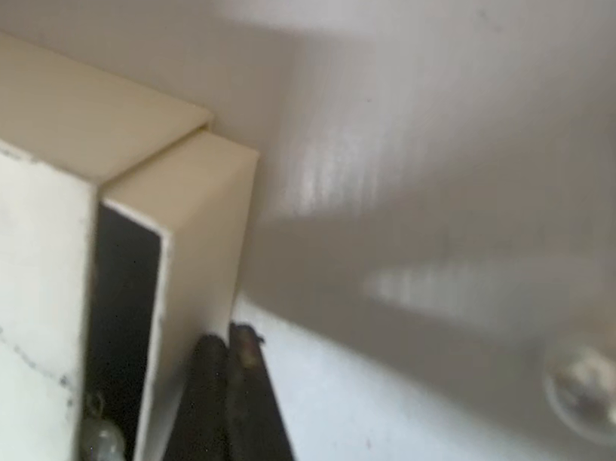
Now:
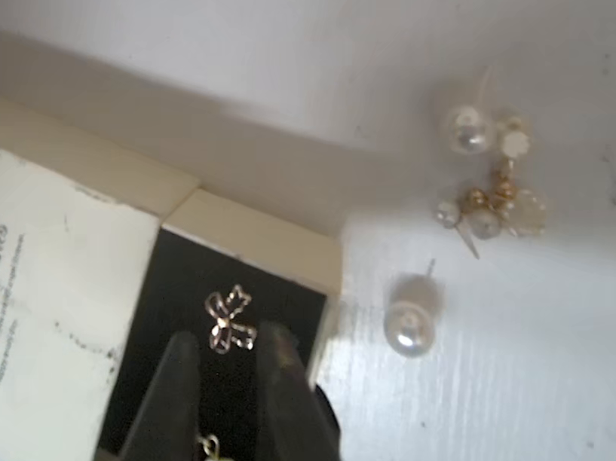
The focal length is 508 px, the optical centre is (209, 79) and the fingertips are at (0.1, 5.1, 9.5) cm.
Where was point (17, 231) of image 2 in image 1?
out of view
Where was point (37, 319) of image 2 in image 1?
out of view
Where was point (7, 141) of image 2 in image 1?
out of view
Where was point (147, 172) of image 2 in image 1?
[117, 111]
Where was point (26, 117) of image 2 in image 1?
out of view
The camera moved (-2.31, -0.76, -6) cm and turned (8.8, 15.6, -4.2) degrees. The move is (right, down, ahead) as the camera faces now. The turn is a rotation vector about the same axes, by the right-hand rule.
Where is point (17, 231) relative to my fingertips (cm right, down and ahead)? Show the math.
Match in image 1: out of view, so can't triangulate
Depth by eye: about 13.4 cm
Right of the camera: about -5.1 cm
Down from the camera: about 3.8 cm
Offset = (right, down, depth) - fingertips = (-5.1, 3.8, 13.4) - (0.1, 5.1, 9.5) = (-5.2, -1.3, 3.9) cm
Would the fingertips close on that exact spot? no
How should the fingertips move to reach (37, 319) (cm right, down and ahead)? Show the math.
Match in image 1: out of view, so can't triangulate
Depth by eye: about 13.2 cm
Right of the camera: about -4.5 cm
Down from the camera: about 5.9 cm
Offset = (right, down, depth) - fingertips = (-4.5, 5.9, 13.2) - (0.1, 5.1, 9.5) = (-4.6, 0.8, 3.7) cm
Would the fingertips close on that exact spot? no
